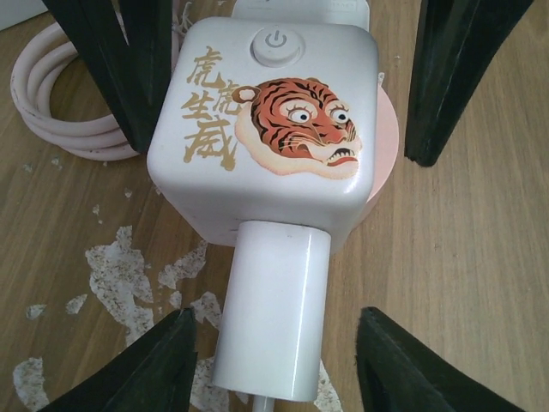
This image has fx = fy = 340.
What's the camera depth reading for the socket cube near (266, 129)? Measure in inches. Use a full sentence.
Relative to the camera, the socket cube near (266, 129) sits at a depth of 3.2 inches.

what is distance between the power button near (274, 46) and the pink disc near (387, 142)
Measure in inches. Use a full sentence.
The distance from the power button near (274, 46) to the pink disc near (387, 142) is 3.0 inches.

Which is nearer to us in this shot, the power button near (274, 46) or the pink disc near (387, 142)? Use a full sentence.
Of the power button near (274, 46) and the pink disc near (387, 142), nearest the camera position is the power button.

Which is farther from the spot the photo was taken from, pixel (419, 281) or pixel (423, 104)? Use a full sentence.
Of pixel (419, 281) and pixel (423, 104), the one with the larger depth is pixel (419, 281).

Of the two, pixel (204, 167) and pixel (30, 362), which is closest to the camera? Use a full sentence.
In the comparison between pixel (204, 167) and pixel (30, 362), the closer to the camera is pixel (204, 167).

How far does the camera sit from pixel (437, 341)? Measure in inches. Use a full sentence.
The range from the camera to pixel (437, 341) is 5.6 inches.

